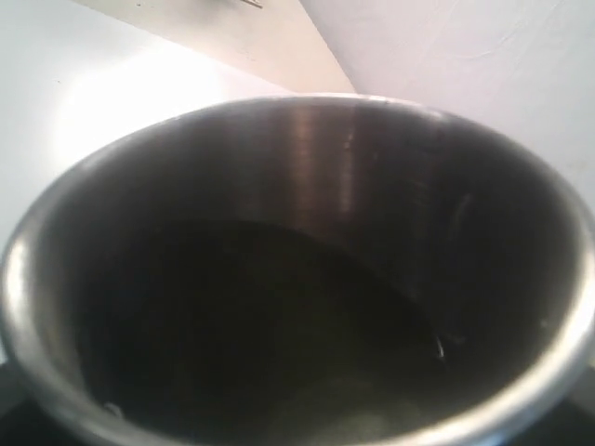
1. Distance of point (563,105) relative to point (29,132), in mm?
687 millimetres
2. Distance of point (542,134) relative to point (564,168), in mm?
72 millimetres
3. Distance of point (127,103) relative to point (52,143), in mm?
146 millimetres
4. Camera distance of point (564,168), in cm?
63.3 centimetres, roughly.
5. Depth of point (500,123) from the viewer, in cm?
It's about 76.0 centimetres away.
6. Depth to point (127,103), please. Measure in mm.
Looks like 602 millimetres.
